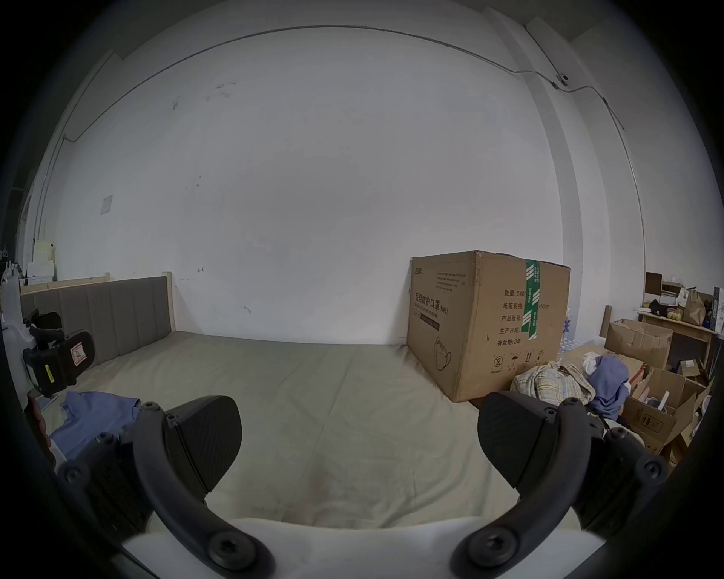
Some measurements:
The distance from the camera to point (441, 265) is 83.7 cm.
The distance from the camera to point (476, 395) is 64.8 cm.
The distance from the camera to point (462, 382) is 64.0 cm.
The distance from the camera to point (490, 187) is 121.1 cm.
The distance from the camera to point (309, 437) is 45.9 cm.
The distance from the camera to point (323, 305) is 119.6 cm.
